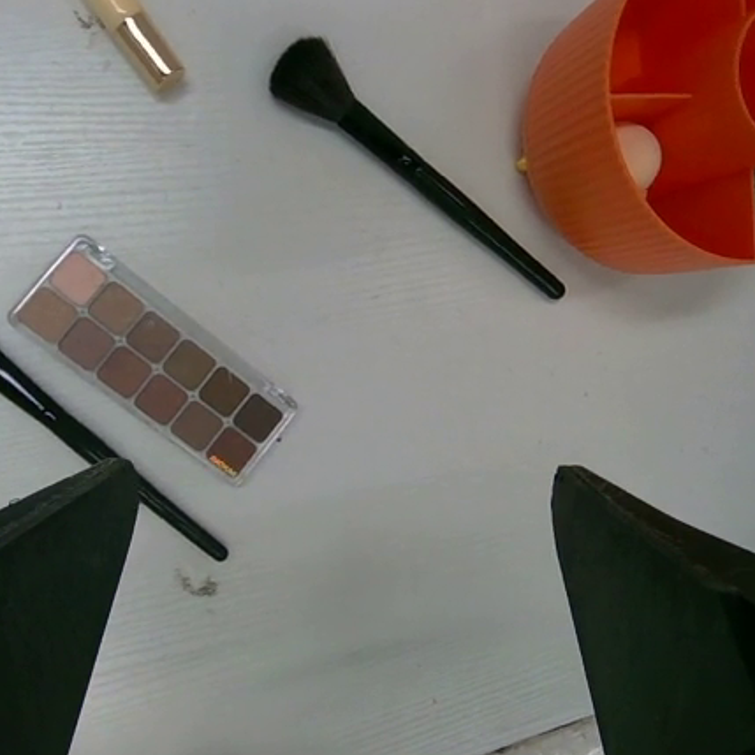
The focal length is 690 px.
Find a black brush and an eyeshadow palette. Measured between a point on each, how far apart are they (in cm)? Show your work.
Black brush: pixel (308, 80), depth ≈ 32.4 cm
Eyeshadow palette: pixel (94, 312), depth ≈ 31.4 cm
Gap in the image plane ≈ 14.8 cm
Depth gap = 32.4 - 31.4 = 1.0 cm
Straight-line distance = √(gap in the image plane² + depth gap²) = √(14.8² + 1.0²) = 14.8 cm
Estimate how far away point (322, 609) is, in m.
0.36
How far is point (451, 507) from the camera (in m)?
0.38
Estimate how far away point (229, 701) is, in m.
0.35
